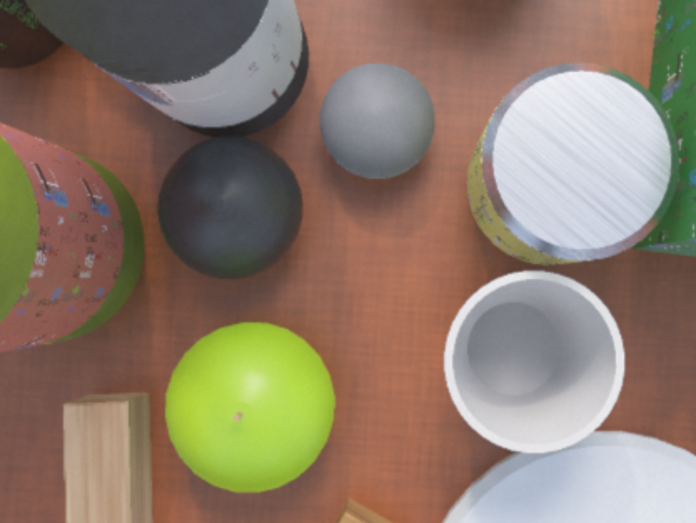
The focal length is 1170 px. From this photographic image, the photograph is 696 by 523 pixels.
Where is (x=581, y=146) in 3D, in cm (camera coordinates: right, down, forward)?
(8.6, -4.2, 42.5)

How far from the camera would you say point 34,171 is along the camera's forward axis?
0.399 m

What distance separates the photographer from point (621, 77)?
1.399ft

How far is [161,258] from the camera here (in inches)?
21.37

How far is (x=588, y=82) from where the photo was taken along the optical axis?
1.395 ft

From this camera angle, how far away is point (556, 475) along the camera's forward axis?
1.687 ft

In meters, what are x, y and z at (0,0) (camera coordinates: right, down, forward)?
(-0.134, -0.101, 0.459)

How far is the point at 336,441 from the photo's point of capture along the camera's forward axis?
0.537m

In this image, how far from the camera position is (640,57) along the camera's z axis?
0.534 meters

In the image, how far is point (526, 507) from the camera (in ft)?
1.689

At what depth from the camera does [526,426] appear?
47.0 cm
